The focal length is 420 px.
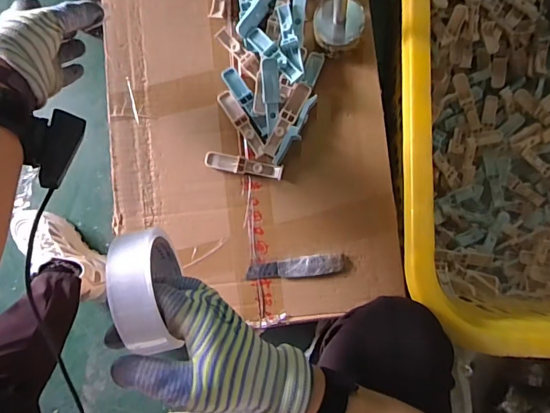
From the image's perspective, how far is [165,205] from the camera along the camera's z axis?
548 millimetres

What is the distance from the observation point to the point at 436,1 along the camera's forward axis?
1.983ft

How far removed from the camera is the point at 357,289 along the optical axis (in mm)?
512

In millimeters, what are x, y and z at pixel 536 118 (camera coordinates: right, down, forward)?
(423, -142, 681)

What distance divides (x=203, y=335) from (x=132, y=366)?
52 mm

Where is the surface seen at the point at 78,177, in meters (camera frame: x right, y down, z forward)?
(-0.418, -0.062, 0.896)

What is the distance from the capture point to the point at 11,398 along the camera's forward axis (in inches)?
20.15

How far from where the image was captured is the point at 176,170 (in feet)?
1.808

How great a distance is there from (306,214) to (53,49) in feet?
1.052

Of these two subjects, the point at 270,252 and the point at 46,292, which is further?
the point at 46,292

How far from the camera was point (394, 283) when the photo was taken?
0.501 meters

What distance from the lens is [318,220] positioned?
52.4 cm

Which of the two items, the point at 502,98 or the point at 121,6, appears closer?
the point at 121,6

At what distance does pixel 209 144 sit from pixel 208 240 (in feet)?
0.410

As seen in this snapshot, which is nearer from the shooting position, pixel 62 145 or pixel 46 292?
pixel 62 145

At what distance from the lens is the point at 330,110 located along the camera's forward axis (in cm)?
53.8

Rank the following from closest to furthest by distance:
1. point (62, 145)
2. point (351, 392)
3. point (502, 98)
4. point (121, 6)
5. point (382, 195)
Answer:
point (351, 392)
point (62, 145)
point (382, 195)
point (121, 6)
point (502, 98)

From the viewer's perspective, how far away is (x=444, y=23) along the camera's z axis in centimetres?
63.0

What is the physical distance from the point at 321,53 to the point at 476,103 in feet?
1.003

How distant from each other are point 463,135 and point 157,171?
1.617 ft

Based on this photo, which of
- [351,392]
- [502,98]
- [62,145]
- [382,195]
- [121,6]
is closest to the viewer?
[351,392]

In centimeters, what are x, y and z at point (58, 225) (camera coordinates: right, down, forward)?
(-44.1, 3.9, 85.9)

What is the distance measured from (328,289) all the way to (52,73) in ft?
1.239
